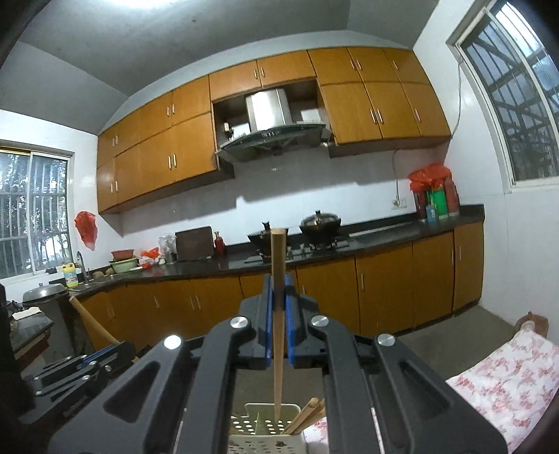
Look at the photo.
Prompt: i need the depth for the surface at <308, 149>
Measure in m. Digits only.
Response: 1.85

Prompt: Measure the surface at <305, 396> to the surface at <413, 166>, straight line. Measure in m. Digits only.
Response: 2.09

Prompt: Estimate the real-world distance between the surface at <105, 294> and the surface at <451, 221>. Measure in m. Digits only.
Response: 2.85

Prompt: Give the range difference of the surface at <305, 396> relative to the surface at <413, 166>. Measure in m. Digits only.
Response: -0.75

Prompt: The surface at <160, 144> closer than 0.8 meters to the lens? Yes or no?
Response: no

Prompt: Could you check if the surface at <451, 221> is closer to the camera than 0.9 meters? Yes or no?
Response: no

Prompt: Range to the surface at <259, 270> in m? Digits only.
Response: 1.37

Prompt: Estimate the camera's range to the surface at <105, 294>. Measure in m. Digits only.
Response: 1.29

